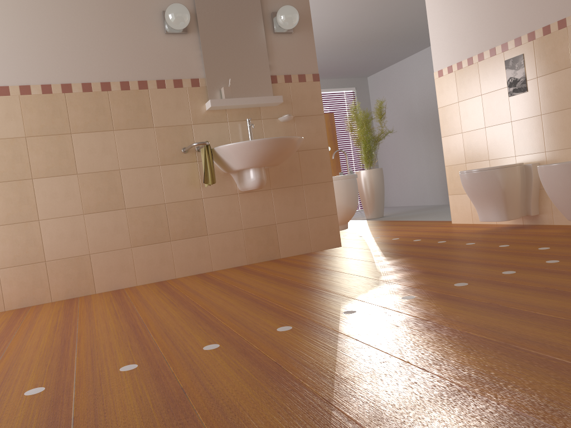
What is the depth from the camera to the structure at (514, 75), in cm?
369.6
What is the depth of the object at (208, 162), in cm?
340.6
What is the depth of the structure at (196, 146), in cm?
338.3
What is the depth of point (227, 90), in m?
3.530
